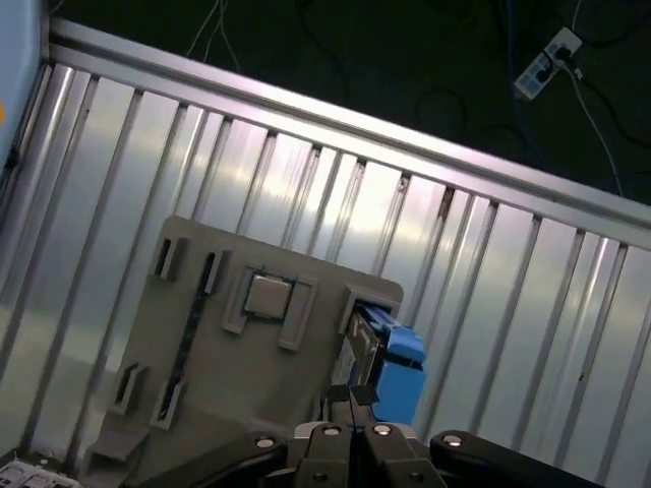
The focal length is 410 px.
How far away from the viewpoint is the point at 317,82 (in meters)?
1.174

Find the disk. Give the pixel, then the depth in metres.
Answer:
[397,356], 0.185 metres

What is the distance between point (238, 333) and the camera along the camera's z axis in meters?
0.333

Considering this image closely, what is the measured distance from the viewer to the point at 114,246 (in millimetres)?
342

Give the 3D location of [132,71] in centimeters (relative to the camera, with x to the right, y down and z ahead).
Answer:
(-16.3, -15.2, 34.3)

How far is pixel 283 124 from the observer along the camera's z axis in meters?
0.346

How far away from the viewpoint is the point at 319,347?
333 millimetres

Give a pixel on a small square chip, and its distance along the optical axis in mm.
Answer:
(265, 296), 324 mm

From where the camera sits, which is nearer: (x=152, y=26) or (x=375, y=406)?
(x=375, y=406)

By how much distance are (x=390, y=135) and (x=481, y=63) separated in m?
1.030

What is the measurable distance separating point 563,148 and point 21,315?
1338mm

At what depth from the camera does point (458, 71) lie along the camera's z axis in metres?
1.177

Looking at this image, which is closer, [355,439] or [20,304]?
[355,439]

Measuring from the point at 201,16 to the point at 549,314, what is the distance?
4.085 feet

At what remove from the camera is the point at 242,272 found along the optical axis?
325mm

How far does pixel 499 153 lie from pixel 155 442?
3.827ft

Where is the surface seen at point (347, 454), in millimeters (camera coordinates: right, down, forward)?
(6, 52, 102)

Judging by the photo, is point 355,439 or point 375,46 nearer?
point 355,439

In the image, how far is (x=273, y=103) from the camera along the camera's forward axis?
34.5 centimetres
